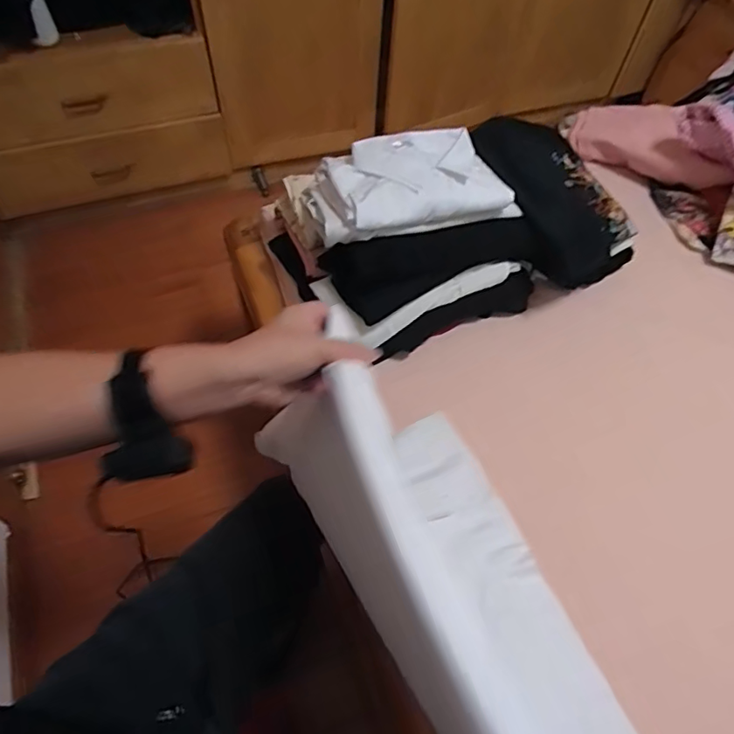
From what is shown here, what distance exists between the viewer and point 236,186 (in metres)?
1.714

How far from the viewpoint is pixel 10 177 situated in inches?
54.14

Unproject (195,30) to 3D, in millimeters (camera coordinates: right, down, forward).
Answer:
(-428, -840, 1328)

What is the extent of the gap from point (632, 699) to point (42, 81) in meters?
1.616

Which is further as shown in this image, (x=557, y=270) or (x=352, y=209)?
(x=557, y=270)

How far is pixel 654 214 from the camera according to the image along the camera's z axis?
1055mm

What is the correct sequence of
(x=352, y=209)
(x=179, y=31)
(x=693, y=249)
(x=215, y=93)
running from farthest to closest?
(x=215, y=93)
(x=179, y=31)
(x=693, y=249)
(x=352, y=209)

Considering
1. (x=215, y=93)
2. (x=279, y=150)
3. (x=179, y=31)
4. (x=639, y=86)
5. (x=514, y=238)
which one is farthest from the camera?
(x=639, y=86)

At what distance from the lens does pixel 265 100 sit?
5.126 ft

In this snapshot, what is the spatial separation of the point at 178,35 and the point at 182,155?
32.6 cm

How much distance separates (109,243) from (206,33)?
62.2 cm

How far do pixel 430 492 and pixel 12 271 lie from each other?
53.25 inches

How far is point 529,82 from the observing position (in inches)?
75.65

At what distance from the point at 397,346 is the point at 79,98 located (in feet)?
3.585

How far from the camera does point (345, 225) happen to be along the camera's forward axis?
699 millimetres

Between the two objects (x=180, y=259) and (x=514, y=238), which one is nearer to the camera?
(x=514, y=238)

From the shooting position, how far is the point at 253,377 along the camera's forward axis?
0.442m

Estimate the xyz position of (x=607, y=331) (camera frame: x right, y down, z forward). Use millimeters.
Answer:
(401, -59, 888)

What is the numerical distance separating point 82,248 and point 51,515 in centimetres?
75.7

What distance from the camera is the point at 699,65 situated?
1.772 metres

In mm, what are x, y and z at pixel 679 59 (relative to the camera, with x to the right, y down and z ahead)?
(1065, -1047, 1816)

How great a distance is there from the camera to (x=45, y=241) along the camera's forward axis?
4.888 ft

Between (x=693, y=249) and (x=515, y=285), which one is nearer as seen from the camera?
(x=515, y=285)
